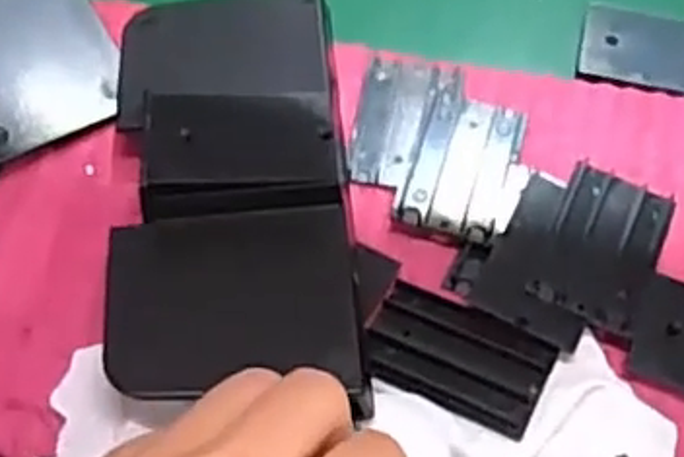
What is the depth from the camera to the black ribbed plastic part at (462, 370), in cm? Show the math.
Opposite edges: (369, 324), (540, 398)
True span across the line of sight ≈ 5.6 cm
Span in the image = √((540 - 369)² + (398 - 324)²) = 186 px
Focal length ≈ 1100 px
Depth = focal length × true span / span in the image = 1100 × 5.6 / 186 = 33.1 cm
